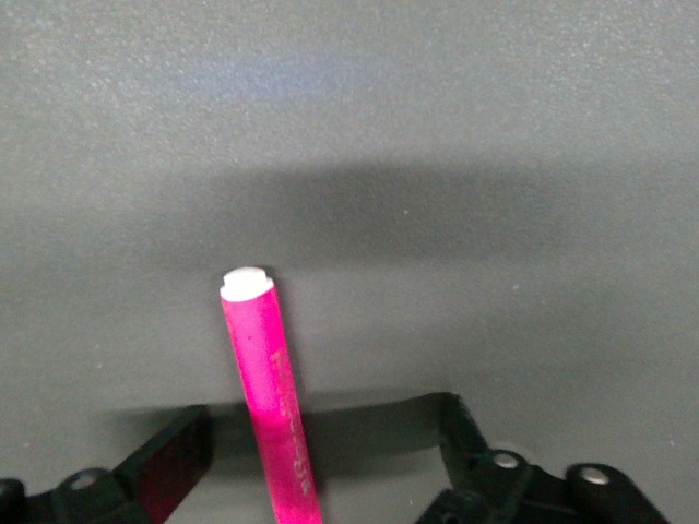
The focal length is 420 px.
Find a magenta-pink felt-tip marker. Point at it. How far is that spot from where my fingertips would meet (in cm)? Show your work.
Where the fingertips would meet: at (326, 426), depth ≈ 16.4 cm
Magenta-pink felt-tip marker: at (271, 411), depth ≈ 12.8 cm
Ahead = object depth − fingertip depth = 12.8 − 16.4 = -3.6 cm
Right of the fingertips ≈ -1.4 cm
Down from the fingertips ≈ -1.8 cm
Distance = √(ahead² + right² + down²) = √((-3.6)² + (-1.4)² + (-1.8)²) = 4.3 cm
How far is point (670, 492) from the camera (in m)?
0.16
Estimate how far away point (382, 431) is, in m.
0.14
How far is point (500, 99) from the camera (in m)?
0.11
